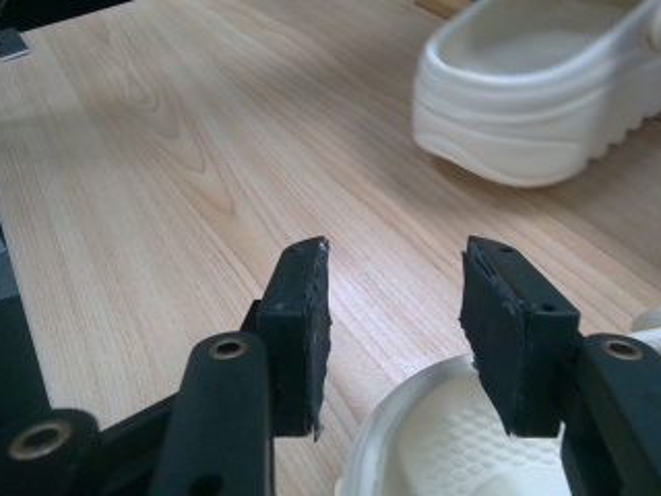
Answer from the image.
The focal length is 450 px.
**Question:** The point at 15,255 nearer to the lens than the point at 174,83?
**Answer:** yes

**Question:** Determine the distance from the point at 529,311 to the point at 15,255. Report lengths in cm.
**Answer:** about 24.3 cm

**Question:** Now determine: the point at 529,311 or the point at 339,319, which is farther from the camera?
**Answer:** the point at 339,319

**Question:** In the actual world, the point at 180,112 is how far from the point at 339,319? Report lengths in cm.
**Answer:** about 18.3 cm

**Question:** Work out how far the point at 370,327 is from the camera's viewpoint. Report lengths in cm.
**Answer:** about 18.2 cm

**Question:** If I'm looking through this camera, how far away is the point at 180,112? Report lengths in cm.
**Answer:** about 28.9 cm

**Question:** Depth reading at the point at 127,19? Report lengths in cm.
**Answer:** about 37.6 cm

